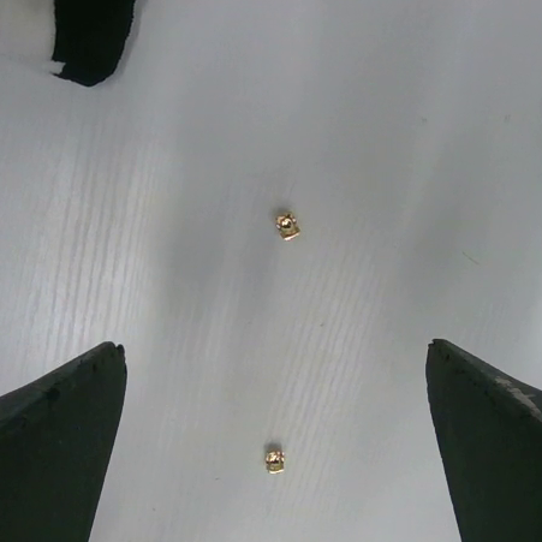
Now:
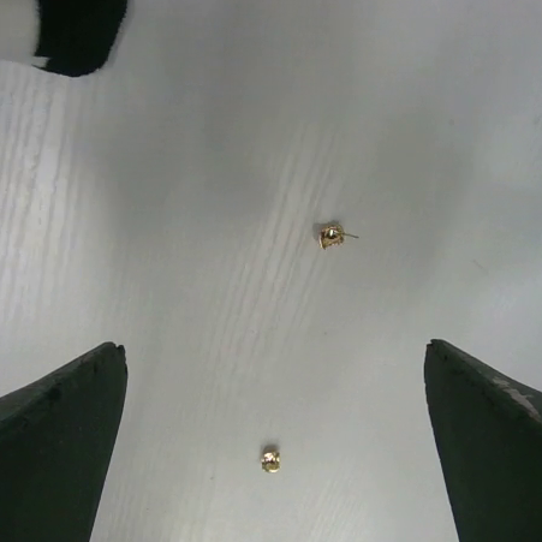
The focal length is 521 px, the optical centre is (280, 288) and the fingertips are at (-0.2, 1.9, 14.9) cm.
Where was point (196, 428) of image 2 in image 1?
[200, 421]
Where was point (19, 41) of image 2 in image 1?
[40, 47]
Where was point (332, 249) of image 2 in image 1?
[294, 239]
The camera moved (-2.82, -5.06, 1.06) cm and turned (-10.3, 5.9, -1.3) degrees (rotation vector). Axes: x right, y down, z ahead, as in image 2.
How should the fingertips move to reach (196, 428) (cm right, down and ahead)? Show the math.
In image 1: (200, 421)
Lens distortion: small
Corrected for the turn = (200, 421) rotated by (10.3, -5.9, 1.3) degrees = (145, 324)
Disparity in y = 324 − 428 = -104 px
Pixels from centre = 324 − 288 = 36 px
Depth = (focal length × move down − pixels from centre × move ahead) / disparity = (521 × (-5.06) − 36 × 1.06) / (-104) = (-2636.26 − 38.16) / (-104) = -2674.42 / (-104) = 25.7 cm
Right of the camera = (x − centre x) × depth / focal length = (196 − 280) × 25.7 / 521 = -4.1 cm
Down from the camera = (y − centre y) × depth / focal length = (428 − 288) × 25.7 / 521 = 6.9 cm
From the fingertips = (right, down, depth) − fingertips = (-4.1, 6.9, 25.7) − (-0.2, 1.9, 14.9) = (-3.9, 5.0, 10.8) cm
Between the fingers? no
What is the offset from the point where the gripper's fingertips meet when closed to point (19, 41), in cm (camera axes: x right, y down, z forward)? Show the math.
In image 1: (40, 47)
Lens distortion: small
Corrected for the turn = (40, 47) rotated by (10.3, -5.9, 1.3) degrees = (-54, -105)
Disparity in y = -105 − 41 = -146 px
Pixels from centre = -105 − 288 = -393 px
Depth = (focal length × move down − pixels from centre × move ahead) / disparity = (521 × (-5.06) − (-393) × 1.06) / (-146) = (-2636.26 − (-416.58)) / (-146) = -2219.68 / (-146) = 15.2 cm
Right of the camera = (x − centre x) × depth / focal length = (19 − 280) × 15.2 / 521 = -7.6 cm
Down from the camera = (y − centre y) × depth / focal length = (41 − 288) × 15.2 / 521 = -7.2 cm
From the fingertips = (right, down, depth) − fingertips = (-7.6, -7.2, 15.2) − (-0.2, 1.9, 14.9) = (-7.4, -9.1, 0.3) cm
Between the fingers? no
